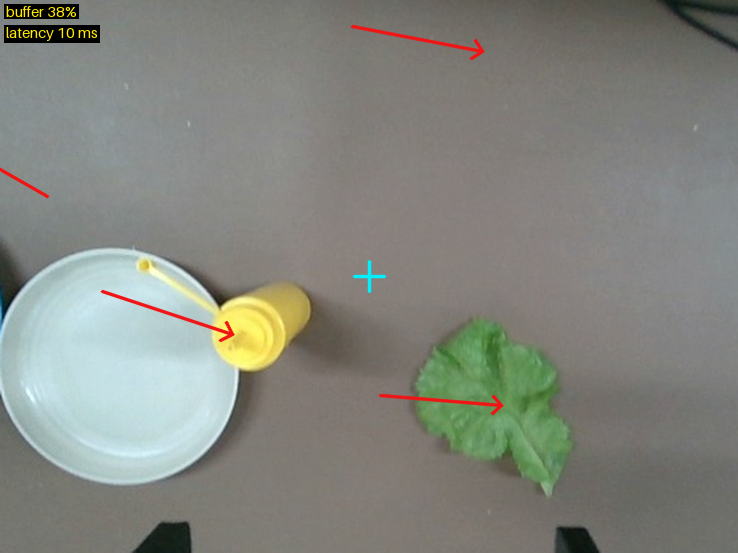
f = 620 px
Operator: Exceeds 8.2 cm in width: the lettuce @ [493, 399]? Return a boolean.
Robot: True
